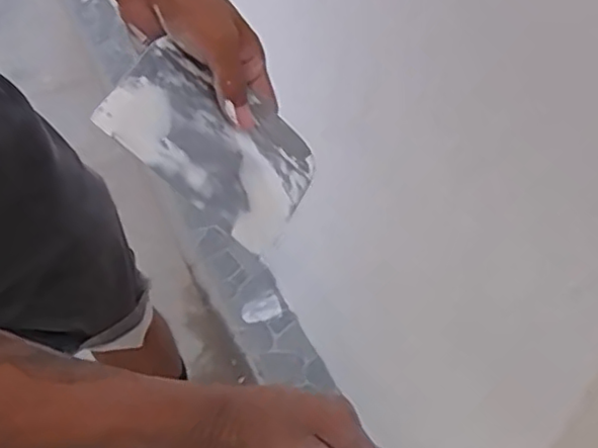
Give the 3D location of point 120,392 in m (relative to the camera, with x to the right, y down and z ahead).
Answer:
(-0.104, 0.098, 0.376)

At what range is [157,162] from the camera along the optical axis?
403 millimetres

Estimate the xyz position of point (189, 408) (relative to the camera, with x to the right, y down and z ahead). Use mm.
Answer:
(-64, 107, 378)

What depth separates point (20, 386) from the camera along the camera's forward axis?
0.359 m

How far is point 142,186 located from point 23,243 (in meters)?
0.850

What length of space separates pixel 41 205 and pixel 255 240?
23.7cm

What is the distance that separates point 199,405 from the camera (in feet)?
1.239

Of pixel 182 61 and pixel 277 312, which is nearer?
pixel 182 61

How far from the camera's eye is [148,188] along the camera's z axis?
1.385 meters

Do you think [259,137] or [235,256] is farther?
[235,256]

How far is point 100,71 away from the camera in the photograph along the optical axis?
1685 mm

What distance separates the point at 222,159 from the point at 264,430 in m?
0.173

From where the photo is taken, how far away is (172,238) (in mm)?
1313

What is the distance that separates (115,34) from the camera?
5.795ft

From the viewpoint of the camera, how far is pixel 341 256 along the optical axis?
3.295 feet

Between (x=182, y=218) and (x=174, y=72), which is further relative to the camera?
(x=182, y=218)

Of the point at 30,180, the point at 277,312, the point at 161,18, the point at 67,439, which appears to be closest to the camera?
the point at 67,439

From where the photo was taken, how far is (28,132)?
564 mm

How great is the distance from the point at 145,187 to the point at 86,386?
1.053m

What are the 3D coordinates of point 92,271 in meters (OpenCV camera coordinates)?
(-0.205, 0.047, 0.638)

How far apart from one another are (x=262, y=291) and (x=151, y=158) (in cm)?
85.0

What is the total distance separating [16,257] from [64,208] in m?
0.059

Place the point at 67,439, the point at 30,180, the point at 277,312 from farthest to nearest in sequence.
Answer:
1. the point at 277,312
2. the point at 30,180
3. the point at 67,439
